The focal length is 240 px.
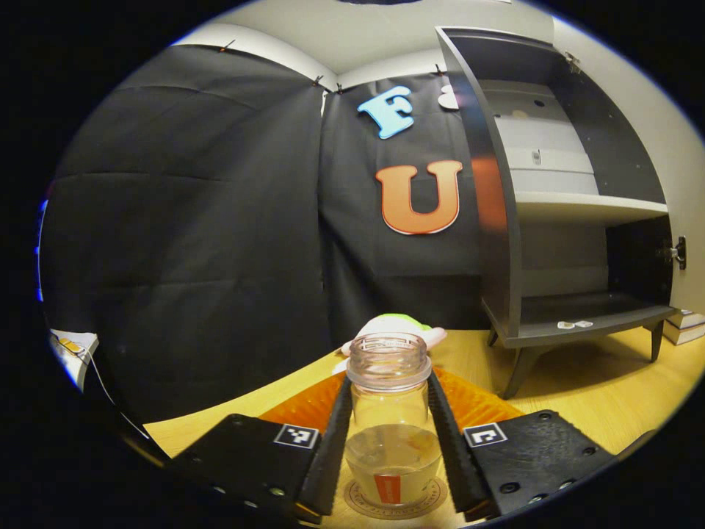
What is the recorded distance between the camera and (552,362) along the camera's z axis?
0.282 metres

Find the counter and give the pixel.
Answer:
[587, 389]

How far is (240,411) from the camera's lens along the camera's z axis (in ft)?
0.873

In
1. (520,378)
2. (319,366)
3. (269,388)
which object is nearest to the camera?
(520,378)

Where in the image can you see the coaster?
[391,511]

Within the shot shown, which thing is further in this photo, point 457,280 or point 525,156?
point 457,280

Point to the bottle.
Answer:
[391, 419]

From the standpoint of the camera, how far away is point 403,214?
28.79 inches

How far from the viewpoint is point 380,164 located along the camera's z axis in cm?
79.0

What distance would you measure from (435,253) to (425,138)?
1.655 ft

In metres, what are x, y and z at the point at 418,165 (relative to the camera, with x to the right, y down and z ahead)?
(0.217, -0.397, 0.726)

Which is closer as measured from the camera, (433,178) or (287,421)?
(287,421)

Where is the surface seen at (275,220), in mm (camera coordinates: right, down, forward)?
(-258, -162, 723)

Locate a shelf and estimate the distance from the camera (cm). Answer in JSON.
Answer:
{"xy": [587, 206], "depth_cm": 17.3}

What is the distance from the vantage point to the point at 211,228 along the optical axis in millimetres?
595

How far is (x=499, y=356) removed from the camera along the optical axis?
377 millimetres

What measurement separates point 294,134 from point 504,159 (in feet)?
2.663

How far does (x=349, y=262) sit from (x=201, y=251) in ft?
1.637

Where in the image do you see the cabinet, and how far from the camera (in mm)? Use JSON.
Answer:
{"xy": [558, 206], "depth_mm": 202}

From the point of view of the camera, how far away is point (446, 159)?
2.239 feet

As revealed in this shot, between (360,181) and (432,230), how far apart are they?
0.342m

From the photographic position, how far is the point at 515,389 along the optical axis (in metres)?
0.224
